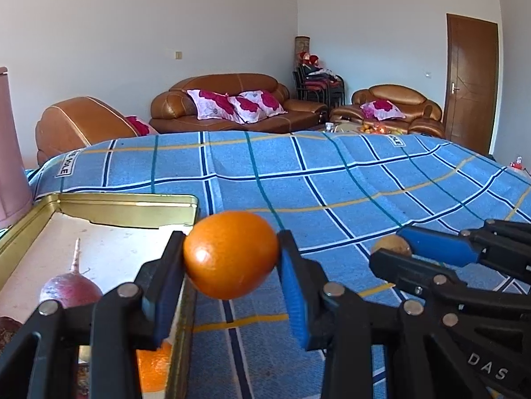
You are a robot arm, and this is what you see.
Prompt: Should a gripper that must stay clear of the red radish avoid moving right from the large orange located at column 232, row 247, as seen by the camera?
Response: No

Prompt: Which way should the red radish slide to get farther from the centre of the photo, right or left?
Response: Left

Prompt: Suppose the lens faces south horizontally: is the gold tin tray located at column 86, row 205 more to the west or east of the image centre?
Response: East

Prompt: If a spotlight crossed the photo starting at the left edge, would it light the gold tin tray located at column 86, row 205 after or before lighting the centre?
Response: Before

